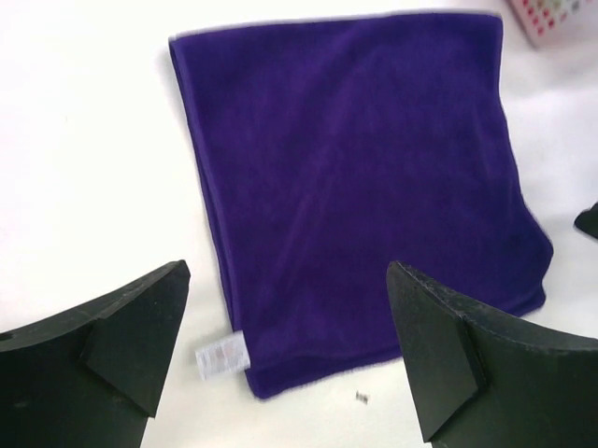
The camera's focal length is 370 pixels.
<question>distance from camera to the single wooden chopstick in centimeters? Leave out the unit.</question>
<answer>no single wooden chopstick visible</answer>
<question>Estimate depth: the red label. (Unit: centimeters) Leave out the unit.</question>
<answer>can't see any red label</answer>
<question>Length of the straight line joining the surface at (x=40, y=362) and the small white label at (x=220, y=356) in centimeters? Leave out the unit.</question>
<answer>21</answer>
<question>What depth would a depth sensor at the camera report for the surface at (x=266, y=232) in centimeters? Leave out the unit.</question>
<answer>27</answer>
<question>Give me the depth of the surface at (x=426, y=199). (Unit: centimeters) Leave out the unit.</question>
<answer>32</answer>
